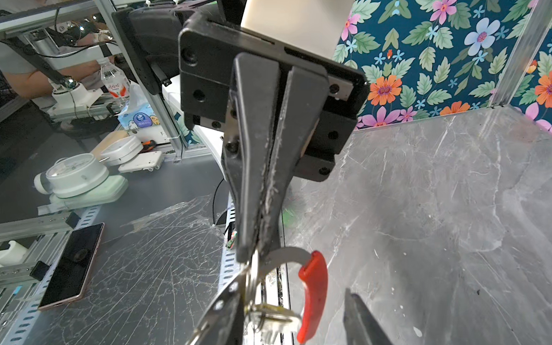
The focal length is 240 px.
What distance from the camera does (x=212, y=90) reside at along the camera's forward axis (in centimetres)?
13.0

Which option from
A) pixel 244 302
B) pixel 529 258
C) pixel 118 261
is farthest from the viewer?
pixel 118 261

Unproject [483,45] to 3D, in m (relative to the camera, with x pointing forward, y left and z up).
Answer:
(0.619, -0.579, 0.335)

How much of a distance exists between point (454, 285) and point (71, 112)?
53.97 inches

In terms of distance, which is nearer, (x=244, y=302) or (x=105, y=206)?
(x=244, y=302)

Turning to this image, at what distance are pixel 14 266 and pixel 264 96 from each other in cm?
71.4

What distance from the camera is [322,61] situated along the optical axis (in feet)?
0.41

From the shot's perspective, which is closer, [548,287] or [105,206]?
[548,287]

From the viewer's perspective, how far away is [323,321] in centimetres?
38.0

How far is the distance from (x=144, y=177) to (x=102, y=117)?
57.1 cm

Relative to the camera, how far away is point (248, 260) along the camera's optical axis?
8.3 cm

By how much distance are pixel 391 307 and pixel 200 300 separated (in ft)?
1.07

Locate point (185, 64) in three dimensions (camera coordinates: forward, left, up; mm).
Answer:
(116, 42, 48)

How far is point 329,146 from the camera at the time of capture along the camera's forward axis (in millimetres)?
153

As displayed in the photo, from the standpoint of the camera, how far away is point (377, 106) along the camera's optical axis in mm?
732

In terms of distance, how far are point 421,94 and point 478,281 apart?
53.5 centimetres

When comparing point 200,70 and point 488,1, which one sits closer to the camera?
point 200,70

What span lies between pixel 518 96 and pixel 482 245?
550 millimetres

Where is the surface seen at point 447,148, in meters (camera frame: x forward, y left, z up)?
(0.588, -0.446, 0.059)

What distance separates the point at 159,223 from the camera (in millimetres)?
573

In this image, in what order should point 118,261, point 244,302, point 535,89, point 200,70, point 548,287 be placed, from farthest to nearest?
point 535,89, point 118,261, point 548,287, point 200,70, point 244,302

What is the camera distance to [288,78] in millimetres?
108

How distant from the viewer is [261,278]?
90 millimetres
